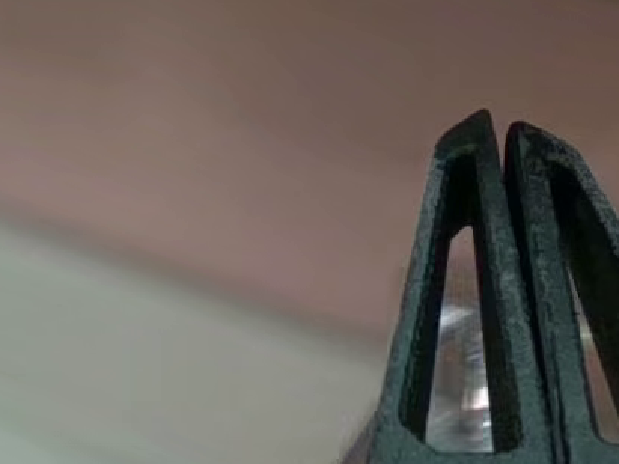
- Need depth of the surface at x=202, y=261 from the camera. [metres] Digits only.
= 0.356
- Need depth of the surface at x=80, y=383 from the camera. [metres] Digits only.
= 0.400
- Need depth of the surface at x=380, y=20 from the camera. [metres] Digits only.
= 0.278
